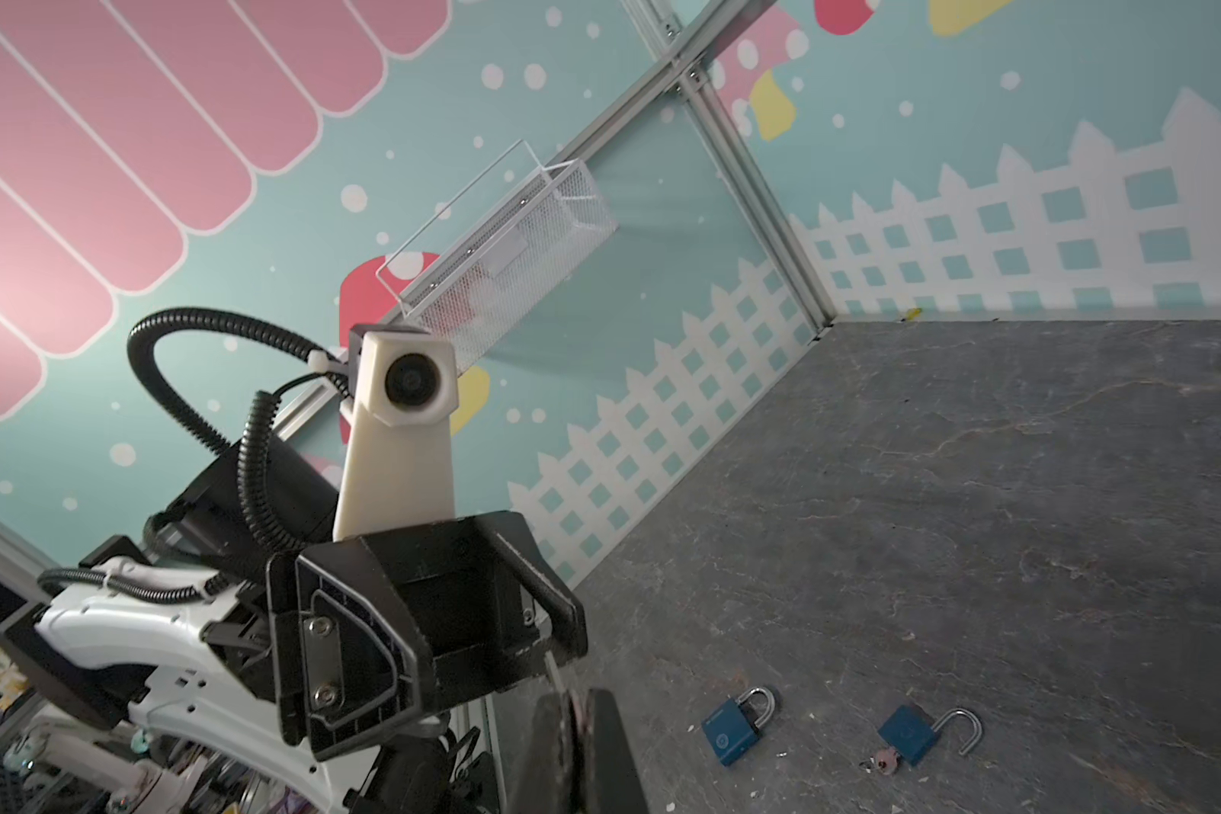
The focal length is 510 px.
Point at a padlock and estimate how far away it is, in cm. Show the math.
Position in the image: (731, 732)
Endpoints: (712, 747), (773, 693)
Span in the image = sqrt((773 - 712)^2 + (747 - 693)^2) = 81 px
True span ≈ 6.5 cm
Distance = focal length * true span / span in the image = 510 * 6.5 / 81 = 40.9 cm
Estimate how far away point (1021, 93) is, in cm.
43.8
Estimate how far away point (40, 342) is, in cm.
59.1
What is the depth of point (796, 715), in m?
0.396
